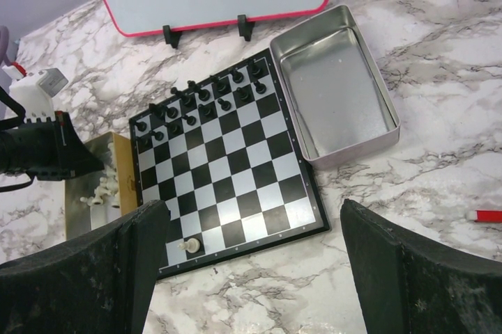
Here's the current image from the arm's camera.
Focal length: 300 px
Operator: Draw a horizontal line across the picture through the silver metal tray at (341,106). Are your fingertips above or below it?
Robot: Below.
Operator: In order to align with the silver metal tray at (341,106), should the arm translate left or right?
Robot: Right.
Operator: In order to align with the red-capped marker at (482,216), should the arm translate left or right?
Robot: Right.
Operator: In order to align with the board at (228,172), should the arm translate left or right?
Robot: Left.
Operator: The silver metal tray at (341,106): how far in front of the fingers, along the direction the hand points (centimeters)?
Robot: Roughly 24.1 cm.
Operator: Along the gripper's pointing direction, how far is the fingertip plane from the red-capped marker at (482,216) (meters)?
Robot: Roughly 0.078 m.
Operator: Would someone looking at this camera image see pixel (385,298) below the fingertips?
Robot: Yes.
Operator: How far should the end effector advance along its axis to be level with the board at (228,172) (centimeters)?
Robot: Roughly 19.0 cm.
